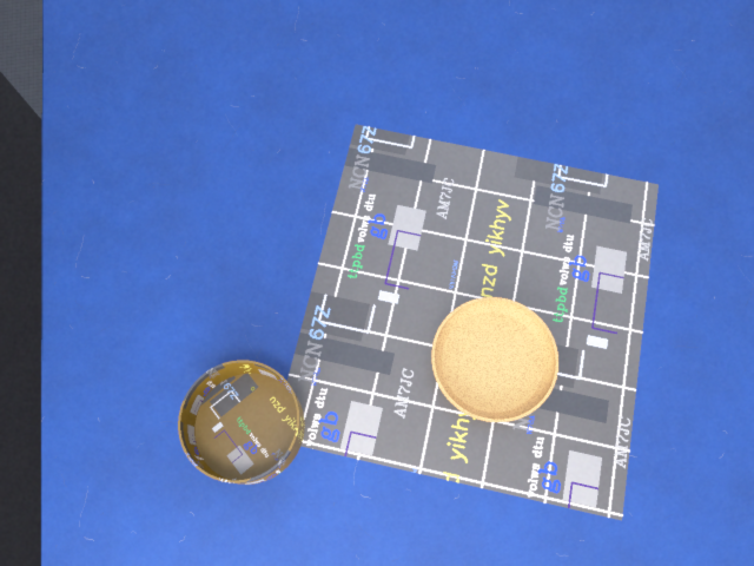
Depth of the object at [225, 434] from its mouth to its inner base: 1.7 inches
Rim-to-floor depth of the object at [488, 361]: 0.6 inches
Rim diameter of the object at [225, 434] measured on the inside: 3.6 inches
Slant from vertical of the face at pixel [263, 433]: 90 degrees
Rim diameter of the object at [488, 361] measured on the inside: 4.1 inches
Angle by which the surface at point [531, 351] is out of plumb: 90 degrees
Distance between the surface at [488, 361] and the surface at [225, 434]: 9.3 inches
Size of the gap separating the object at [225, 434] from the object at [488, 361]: 4.6 inches
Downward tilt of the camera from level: 72 degrees
